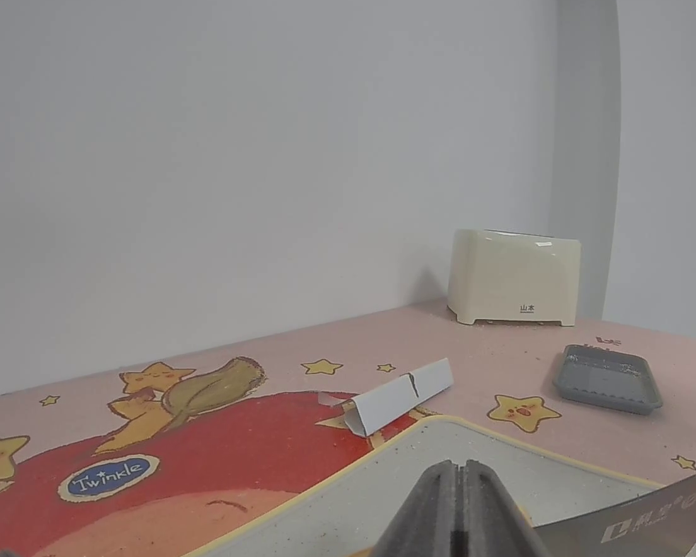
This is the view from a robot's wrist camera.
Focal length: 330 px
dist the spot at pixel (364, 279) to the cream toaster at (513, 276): 0.25m.
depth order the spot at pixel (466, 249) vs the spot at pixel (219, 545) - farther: The spot at pixel (466, 249).
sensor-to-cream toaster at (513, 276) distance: 0.49m.
